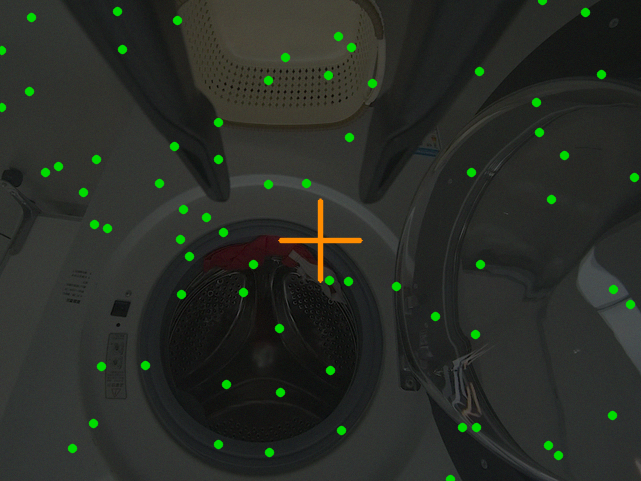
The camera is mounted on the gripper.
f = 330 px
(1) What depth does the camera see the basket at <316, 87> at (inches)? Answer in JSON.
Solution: {"value_in": 22.5}
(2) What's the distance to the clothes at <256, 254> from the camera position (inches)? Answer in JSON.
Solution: {"value_in": 21.2}
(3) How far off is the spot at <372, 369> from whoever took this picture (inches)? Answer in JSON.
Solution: {"value_in": 17.9}
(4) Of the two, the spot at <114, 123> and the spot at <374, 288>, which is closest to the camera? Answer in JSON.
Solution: {"value": "spot at <374, 288>"}
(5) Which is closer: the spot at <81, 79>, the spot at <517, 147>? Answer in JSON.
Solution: {"value": "spot at <517, 147>"}
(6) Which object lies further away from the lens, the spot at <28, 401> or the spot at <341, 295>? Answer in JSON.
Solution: {"value": "spot at <341, 295>"}
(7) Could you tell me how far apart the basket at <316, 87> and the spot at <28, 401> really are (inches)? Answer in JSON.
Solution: {"value_in": 24.2}
